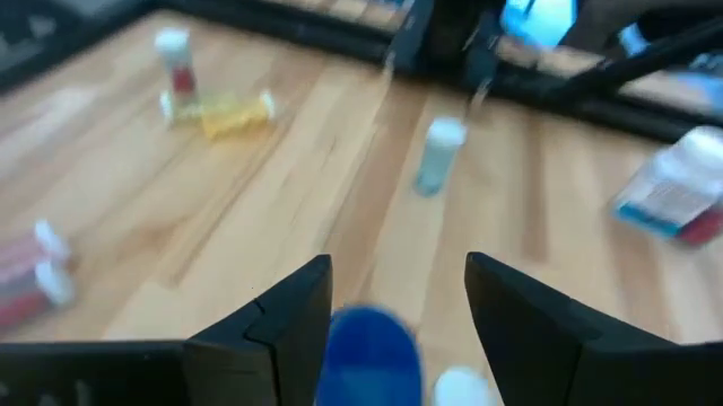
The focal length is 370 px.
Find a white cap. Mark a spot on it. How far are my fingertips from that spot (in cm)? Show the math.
Where the fingertips would meet: pixel (399, 270), depth ≈ 11.0 cm
White cap: pixel (445, 134), depth ≈ 27.2 cm
Forward = object depth - fingertip depth = 27.2 - 11.0 = 16.2 cm
Right of the fingertips ≈ 5.0 cm
Down from the fingertips ≈ -7.2 cm
Total distance = √(forward² + right² + down²) = √(16.2² + 5.0² + (-7.2)²) = 18.4 cm
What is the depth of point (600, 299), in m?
0.27
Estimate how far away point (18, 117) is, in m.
0.31
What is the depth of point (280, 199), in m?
0.29
